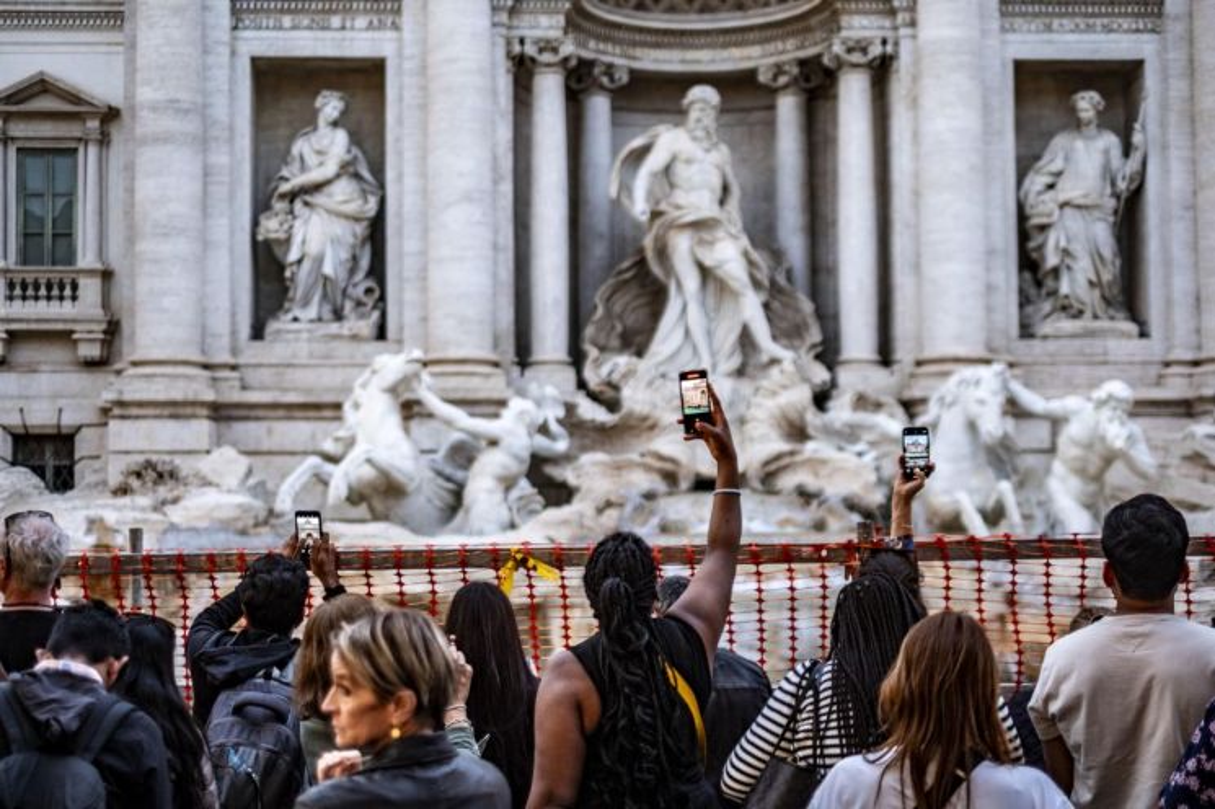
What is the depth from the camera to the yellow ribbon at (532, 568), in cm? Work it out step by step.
Edge pixels: (498, 587), (558, 569)
Real span across the line of sight ≈ 29.1 cm
Span in the image = √((558 − 498)² + (587 − 569)²) = 63 px
Focal length ≈ 1750 px
Distance from the camera = focal length × real span ÷ span in the image = 1750 × 29.1 ÷ 63 = 808.3 cm
